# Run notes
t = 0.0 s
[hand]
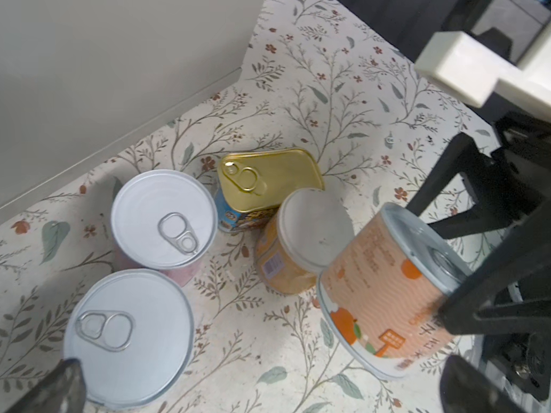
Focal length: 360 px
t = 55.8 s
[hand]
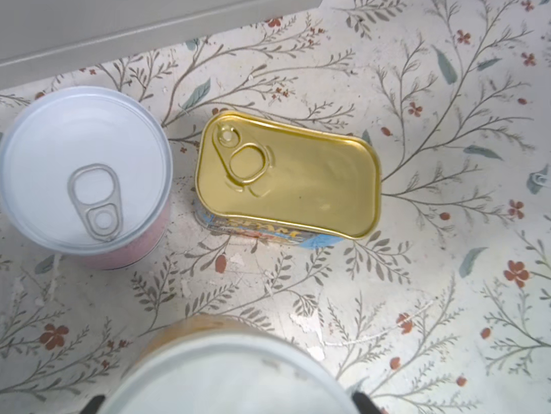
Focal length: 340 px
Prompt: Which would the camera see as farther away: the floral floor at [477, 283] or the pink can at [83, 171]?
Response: The floral floor.

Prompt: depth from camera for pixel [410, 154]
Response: About 27.4 cm.

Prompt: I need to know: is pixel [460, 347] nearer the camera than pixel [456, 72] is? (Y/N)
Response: Y.

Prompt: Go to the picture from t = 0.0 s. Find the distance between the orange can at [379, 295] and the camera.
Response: About 19.6 cm.

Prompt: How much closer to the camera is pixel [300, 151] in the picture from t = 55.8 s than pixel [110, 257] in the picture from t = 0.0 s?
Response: 10.1 cm.

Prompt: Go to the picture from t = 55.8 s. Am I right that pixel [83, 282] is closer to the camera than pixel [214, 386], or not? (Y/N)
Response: N.

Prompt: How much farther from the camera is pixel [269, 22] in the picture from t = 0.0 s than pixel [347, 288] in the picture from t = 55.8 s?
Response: 27.2 cm.

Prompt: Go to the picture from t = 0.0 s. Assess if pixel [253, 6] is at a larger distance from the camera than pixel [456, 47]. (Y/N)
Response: Y.

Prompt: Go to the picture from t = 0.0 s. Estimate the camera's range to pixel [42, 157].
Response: About 25.5 cm.

